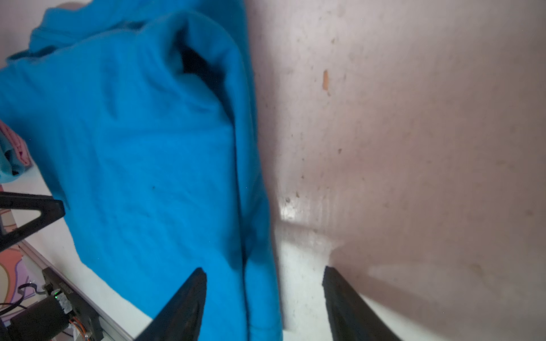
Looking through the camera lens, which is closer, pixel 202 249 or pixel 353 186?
pixel 353 186

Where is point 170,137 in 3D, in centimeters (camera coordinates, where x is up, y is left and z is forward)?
(1.5, 4.3, 9.0)

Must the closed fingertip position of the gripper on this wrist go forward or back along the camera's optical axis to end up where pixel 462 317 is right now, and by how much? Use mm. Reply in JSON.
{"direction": "back", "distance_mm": 18}

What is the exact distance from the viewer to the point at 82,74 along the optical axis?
0.107 metres

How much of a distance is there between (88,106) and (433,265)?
19.4 cm

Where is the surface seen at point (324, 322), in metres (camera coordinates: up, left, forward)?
(-0.082, -0.036, 0.109)

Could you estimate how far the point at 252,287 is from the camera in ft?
0.354

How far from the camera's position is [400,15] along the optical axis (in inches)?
2.52

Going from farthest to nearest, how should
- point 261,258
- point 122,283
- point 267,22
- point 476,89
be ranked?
point 122,283 > point 261,258 > point 267,22 > point 476,89

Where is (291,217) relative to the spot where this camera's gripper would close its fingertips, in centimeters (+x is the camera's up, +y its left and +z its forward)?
(2.7, -1.7, 0.8)

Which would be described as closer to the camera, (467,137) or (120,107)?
(467,137)

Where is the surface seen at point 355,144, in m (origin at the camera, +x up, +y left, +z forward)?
(0.010, -0.039, 0.080)

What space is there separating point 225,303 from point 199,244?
0.129ft

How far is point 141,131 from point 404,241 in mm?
130

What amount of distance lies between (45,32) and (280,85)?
19.0 centimetres

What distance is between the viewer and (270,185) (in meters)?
0.103

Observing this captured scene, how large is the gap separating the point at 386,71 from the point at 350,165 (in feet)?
0.115

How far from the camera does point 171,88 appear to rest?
72mm

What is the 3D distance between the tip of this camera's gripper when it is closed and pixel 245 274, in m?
0.016

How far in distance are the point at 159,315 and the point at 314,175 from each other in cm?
7.9

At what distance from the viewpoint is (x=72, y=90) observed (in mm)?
120

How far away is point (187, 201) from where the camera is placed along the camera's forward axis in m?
0.103

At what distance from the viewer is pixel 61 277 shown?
1.211ft

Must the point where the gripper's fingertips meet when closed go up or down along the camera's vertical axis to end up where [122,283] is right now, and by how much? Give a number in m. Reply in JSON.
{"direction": "down", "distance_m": 0.048}

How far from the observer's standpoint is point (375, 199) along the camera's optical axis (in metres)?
0.081

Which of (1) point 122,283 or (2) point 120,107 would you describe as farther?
(1) point 122,283

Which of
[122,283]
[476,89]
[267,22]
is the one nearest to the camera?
[476,89]
